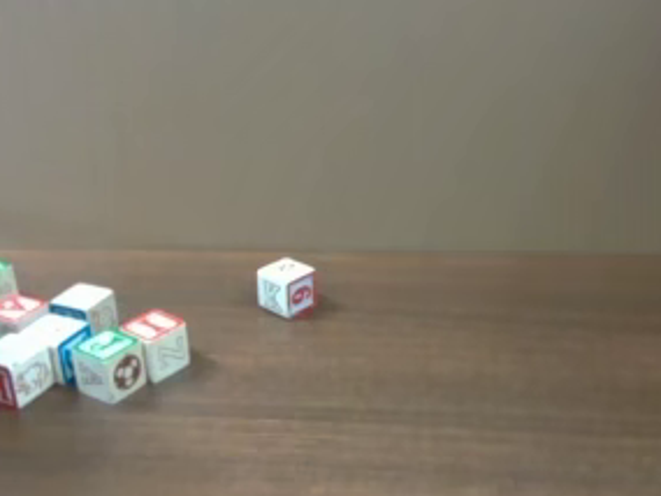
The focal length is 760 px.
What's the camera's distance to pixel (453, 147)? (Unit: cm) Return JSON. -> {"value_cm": 60.5}
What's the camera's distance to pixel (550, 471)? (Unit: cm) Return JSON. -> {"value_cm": 37.6}
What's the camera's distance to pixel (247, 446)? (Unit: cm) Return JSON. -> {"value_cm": 40.0}
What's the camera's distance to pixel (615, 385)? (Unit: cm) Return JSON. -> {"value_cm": 44.5}
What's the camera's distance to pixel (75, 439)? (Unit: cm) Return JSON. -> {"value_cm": 40.8}
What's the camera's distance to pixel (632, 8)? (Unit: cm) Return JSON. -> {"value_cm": 55.7}
